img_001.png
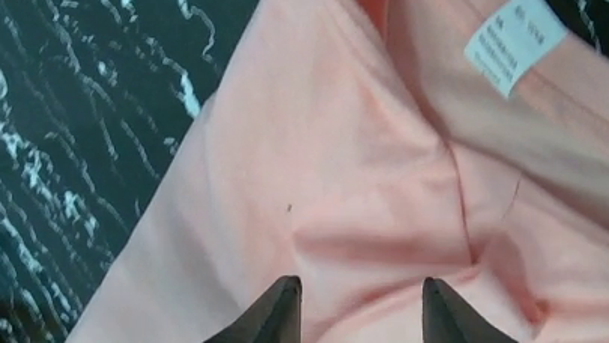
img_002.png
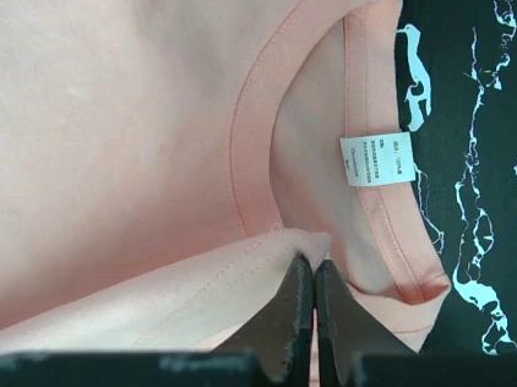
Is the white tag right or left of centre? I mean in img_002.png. right
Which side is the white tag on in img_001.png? right
